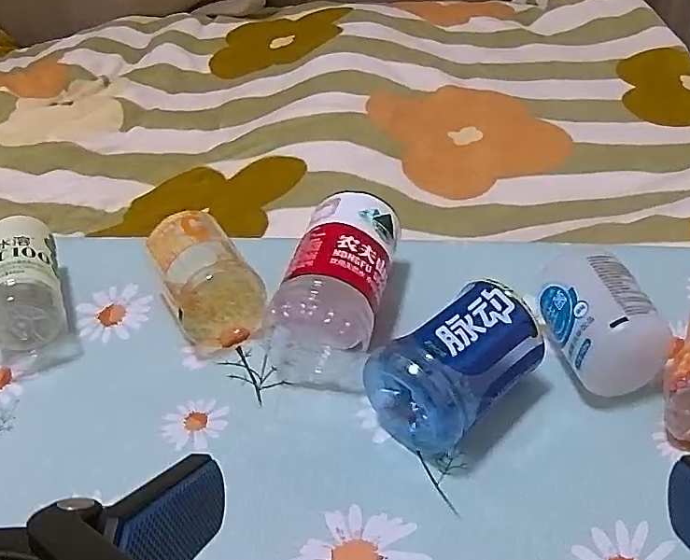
- Please verify whether the lens is less than 0.2 metres from point (405,355). Return a boolean.
- False
- Is distance camera to point (663,186) smaller than 0.58 metres? Return a boolean.
- False
- I want to know how far point (405,355) is from point (329,307). Answer in a sentence.
- Point (329,307) lies at a distance from point (405,355) of about 0.059 metres.
- What's the distance from my viewpoint to point (673,384)? Answer in a sentence.
- The depth of point (673,384) is 0.326 metres.
- Camera distance of point (402,67)? Answer in a sentence.
- Relative to the camera, point (402,67) sits at a depth of 1.046 metres.
